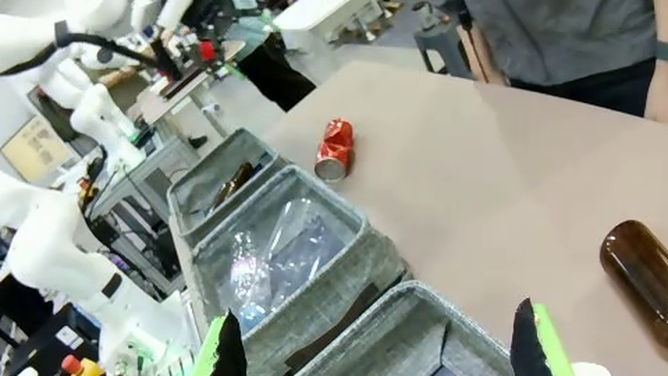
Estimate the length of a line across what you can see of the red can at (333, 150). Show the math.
Actual size ≈ 5.9 cm
Edge pixels: (318, 146), (353, 155)
Size in the image = √((353 − 318)² + (155 − 146)²) = 36 px
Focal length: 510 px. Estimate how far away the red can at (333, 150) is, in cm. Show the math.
Depth = focal length × actual size / size in the image = 510 × 5.9 / 36 = 83.6 cm
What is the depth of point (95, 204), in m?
2.311
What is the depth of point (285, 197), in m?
0.753
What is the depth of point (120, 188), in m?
2.300
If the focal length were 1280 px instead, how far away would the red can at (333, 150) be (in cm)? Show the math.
Depth = focal length × actual size / size in the image = 1280 × 5.9 / 36 = 209.8 cm
